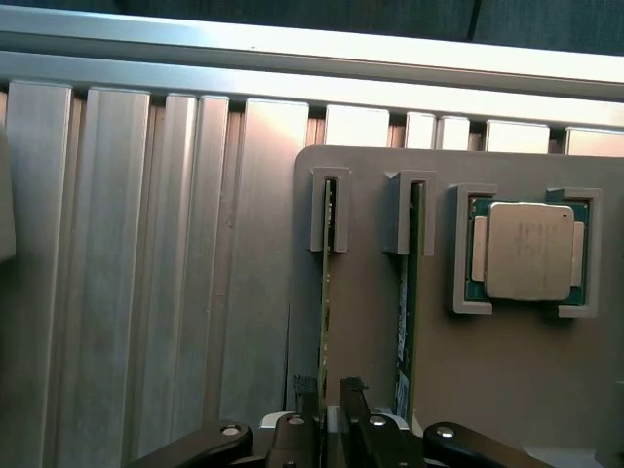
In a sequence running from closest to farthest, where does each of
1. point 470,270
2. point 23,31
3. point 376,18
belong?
1. point 470,270
2. point 23,31
3. point 376,18

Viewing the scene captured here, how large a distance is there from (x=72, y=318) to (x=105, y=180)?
0.072 meters

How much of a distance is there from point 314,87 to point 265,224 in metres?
0.073

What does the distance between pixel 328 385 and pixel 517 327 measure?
9.4 centimetres

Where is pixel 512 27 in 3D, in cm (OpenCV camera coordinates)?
(54.9, -57.5, 103.6)

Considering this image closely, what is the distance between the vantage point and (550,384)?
7.15 inches

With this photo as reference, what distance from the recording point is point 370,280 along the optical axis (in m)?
0.182

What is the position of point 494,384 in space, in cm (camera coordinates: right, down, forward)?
(8.7, 7.0, 18.1)

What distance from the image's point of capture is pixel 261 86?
19.2cm

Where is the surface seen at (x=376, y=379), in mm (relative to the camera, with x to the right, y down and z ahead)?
(31, 67, 182)

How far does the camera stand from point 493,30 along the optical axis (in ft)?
3.395

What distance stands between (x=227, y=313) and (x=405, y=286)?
0.286 feet

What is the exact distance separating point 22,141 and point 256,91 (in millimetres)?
121

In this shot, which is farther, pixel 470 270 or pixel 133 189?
pixel 133 189

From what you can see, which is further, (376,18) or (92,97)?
(376,18)

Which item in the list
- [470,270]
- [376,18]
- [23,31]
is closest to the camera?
[470,270]

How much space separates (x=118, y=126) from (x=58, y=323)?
10.5 centimetres

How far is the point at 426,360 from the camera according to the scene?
181 mm

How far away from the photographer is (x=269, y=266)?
0.624 feet

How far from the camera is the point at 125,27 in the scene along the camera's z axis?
190 millimetres

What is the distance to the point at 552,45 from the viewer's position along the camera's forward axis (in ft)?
3.403

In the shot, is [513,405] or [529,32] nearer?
[513,405]

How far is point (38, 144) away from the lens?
0.628ft
